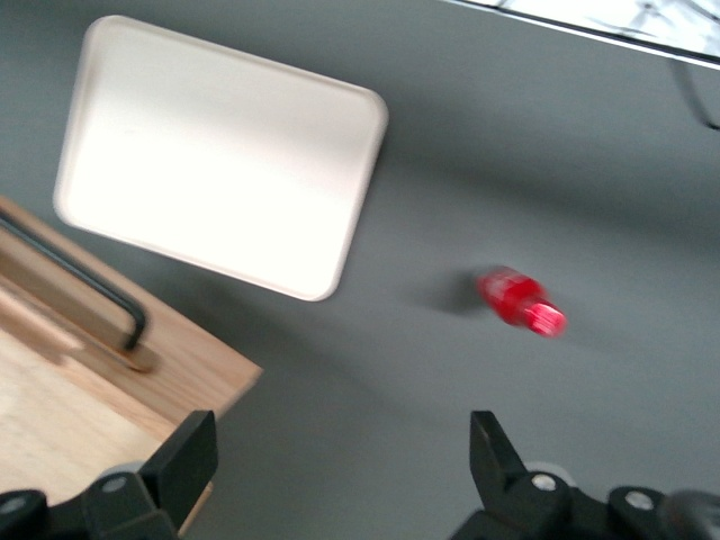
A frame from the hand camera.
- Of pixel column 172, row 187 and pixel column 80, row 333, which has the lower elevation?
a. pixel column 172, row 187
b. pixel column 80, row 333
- a. pixel column 172, row 187
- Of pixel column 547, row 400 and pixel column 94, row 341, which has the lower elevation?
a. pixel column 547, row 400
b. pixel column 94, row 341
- a. pixel column 547, row 400
